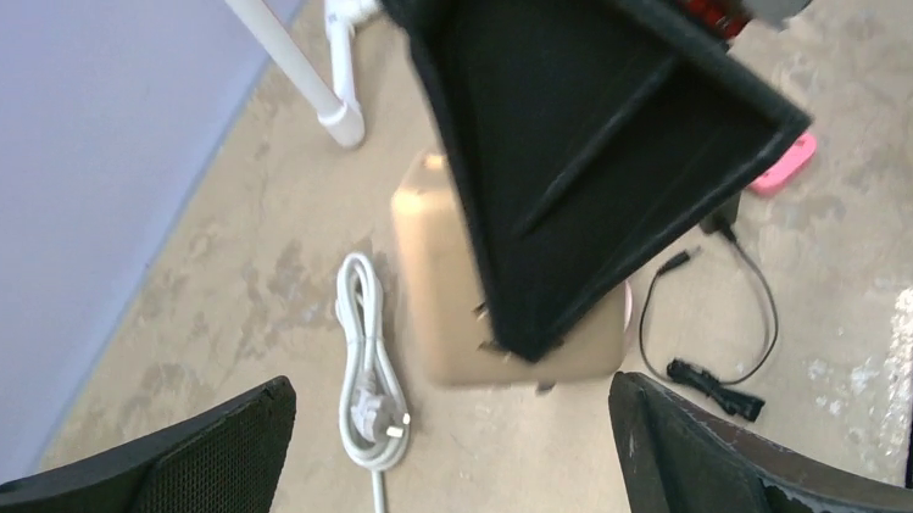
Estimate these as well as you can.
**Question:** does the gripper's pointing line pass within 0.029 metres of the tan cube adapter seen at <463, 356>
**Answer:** yes

